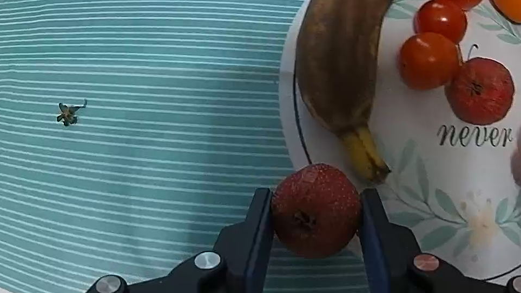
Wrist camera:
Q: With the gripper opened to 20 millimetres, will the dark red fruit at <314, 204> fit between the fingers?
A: no
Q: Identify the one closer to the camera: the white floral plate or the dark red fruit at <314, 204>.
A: the dark red fruit
